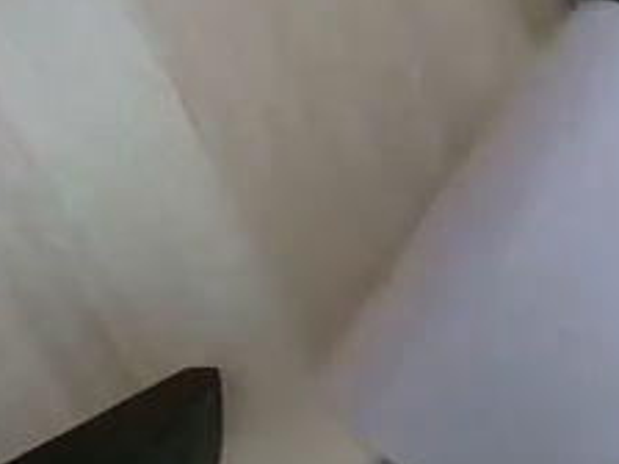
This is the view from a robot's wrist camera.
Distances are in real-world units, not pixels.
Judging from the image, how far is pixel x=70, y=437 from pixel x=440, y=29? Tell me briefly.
Around 7 cm, point to point.
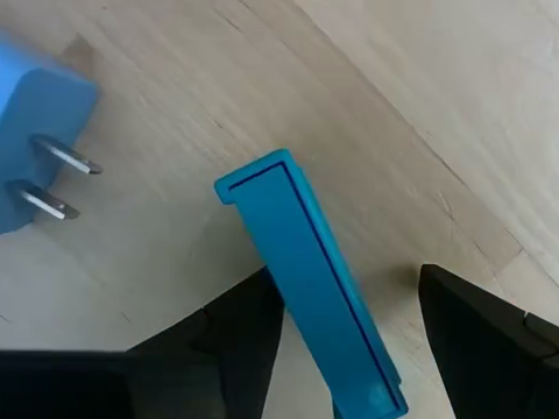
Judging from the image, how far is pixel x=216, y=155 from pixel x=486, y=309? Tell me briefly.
Around 7 cm, point to point.
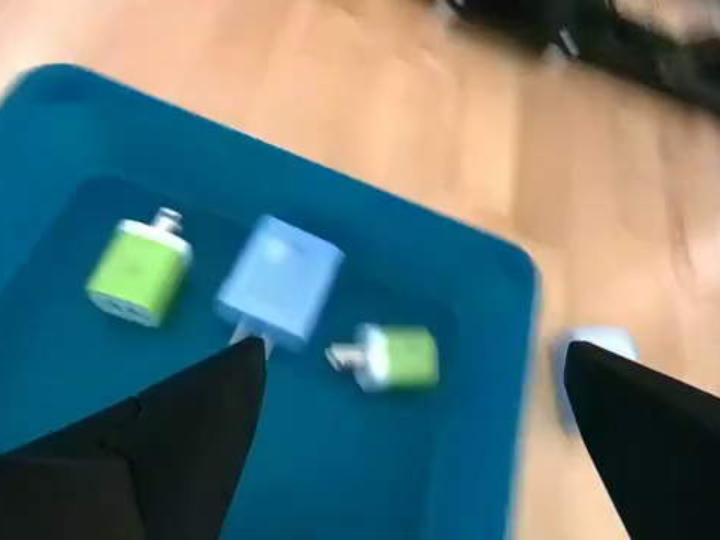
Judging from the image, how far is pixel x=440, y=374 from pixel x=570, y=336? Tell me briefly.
Around 9 cm, point to point.
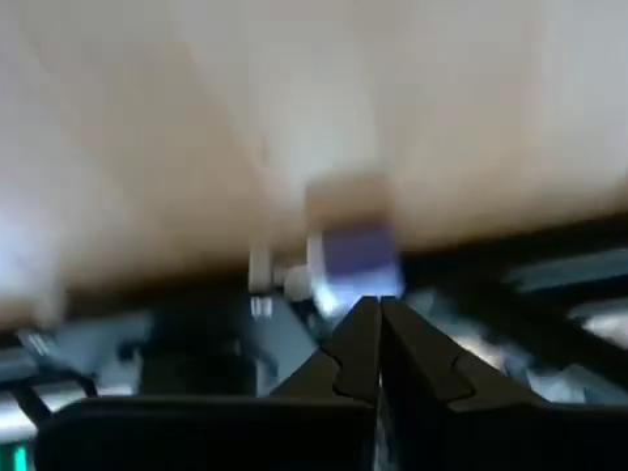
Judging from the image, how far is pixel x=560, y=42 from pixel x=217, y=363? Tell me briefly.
Around 19 cm, point to point.
